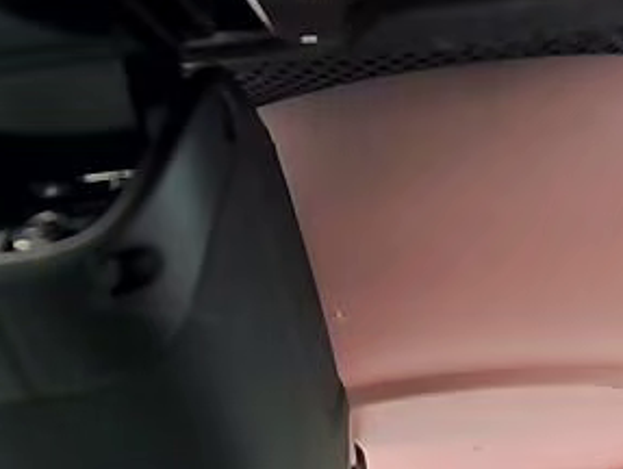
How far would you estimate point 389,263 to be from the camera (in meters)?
0.094

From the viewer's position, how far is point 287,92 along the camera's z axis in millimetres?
84

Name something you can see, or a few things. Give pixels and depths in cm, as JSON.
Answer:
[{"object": "cup", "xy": [604, 265], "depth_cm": 9.9}]

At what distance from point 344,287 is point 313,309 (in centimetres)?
1.2

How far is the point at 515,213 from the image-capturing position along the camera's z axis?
9.1cm

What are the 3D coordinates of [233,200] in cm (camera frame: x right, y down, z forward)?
(-0.8, -0.3, 6.9)

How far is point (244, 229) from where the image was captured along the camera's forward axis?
0.070 meters

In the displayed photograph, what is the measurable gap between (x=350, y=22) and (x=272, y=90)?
0.93 inches

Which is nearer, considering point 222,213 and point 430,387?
point 222,213

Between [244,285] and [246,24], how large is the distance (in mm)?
26

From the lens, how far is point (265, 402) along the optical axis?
75mm

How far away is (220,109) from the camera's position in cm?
6.7

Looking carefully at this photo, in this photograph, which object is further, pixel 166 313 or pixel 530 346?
pixel 530 346

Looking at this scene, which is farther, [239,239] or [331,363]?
[331,363]

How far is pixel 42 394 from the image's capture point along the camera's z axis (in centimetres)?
6.4

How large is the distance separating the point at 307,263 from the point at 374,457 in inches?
2.37

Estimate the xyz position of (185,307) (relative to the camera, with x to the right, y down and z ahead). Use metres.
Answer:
(-0.012, 0.007, 0.063)

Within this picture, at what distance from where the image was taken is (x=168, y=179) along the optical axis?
2.40 inches
